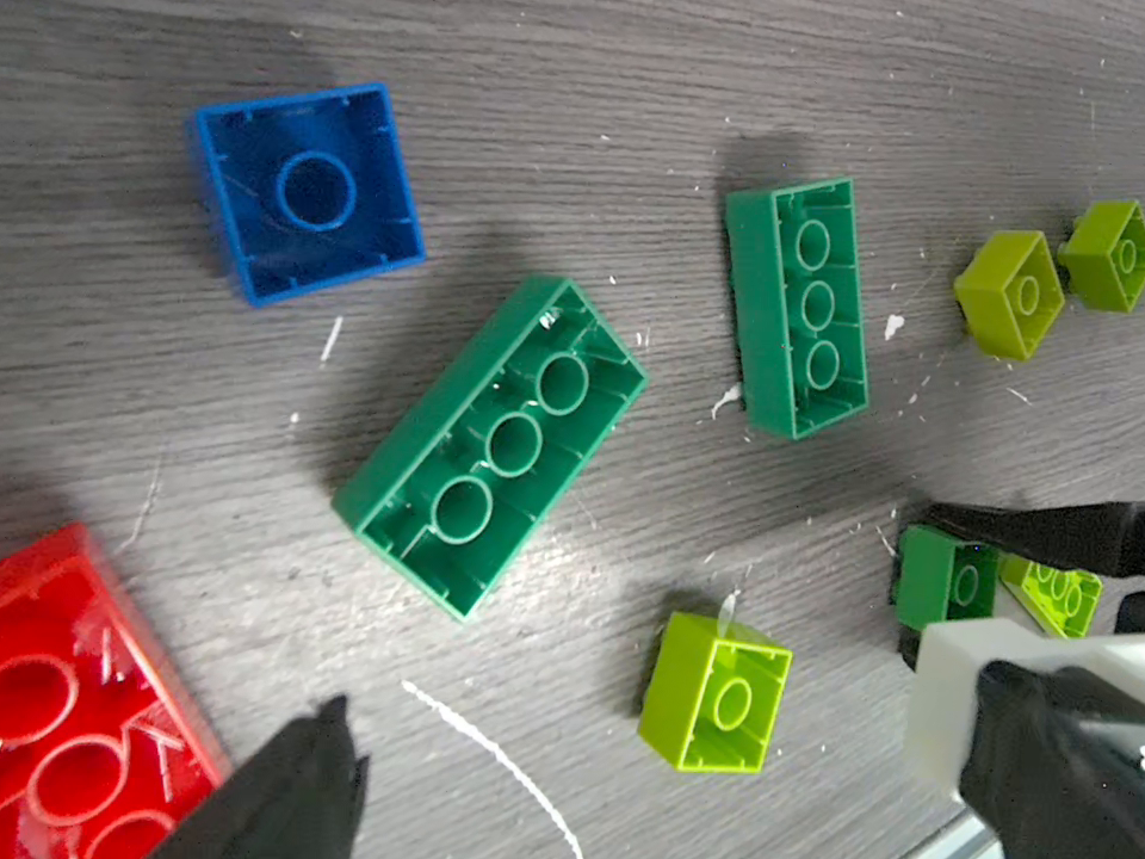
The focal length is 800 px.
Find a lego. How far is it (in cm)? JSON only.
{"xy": [494, 449], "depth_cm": 17.1}
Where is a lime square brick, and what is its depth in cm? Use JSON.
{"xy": [715, 693], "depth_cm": 21.0}
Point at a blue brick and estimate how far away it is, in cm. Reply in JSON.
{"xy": [309, 192], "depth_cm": 14.2}
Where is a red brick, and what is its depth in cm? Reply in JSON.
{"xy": [29, 741], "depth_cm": 12.2}
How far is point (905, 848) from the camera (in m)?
0.304
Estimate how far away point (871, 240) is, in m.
0.264
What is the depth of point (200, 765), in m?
0.137
